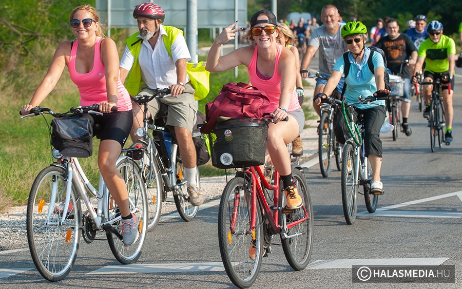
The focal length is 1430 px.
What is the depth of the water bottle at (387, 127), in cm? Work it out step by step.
Opposite edges: (380, 127), (394, 127)
Real size ≈ 13.9 cm
Apparent size = 394 - 380 = 14 px
Depth = focal length * real size / apparent size = 1430 * 13.9 / 14 = 1419.8 cm
